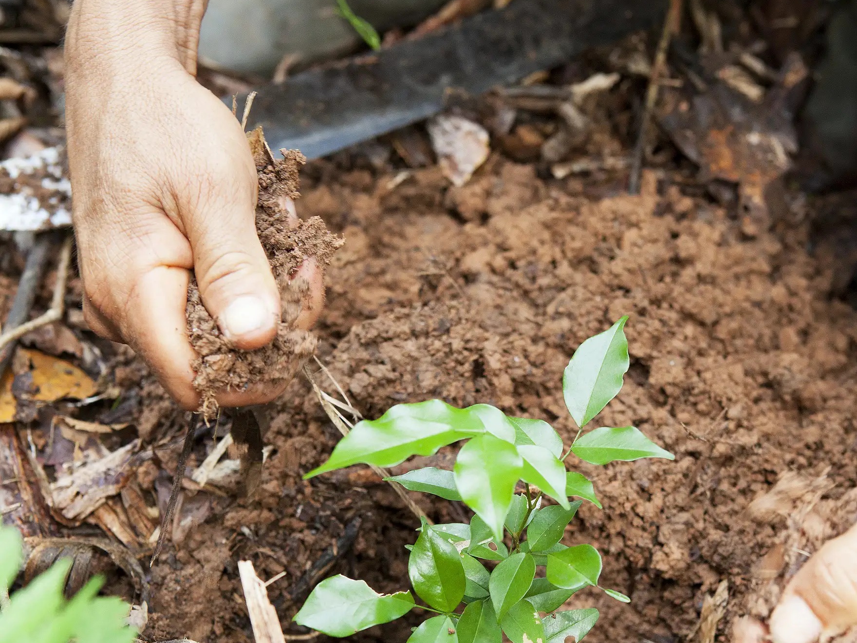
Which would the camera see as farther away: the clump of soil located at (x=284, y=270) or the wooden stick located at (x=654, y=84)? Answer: the wooden stick
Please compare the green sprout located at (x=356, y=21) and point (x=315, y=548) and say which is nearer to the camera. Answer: point (x=315, y=548)
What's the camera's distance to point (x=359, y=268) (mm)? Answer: roughly 573 mm
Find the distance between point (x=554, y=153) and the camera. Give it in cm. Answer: roughly 64.0 cm
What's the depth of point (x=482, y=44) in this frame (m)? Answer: roughly 0.664 m
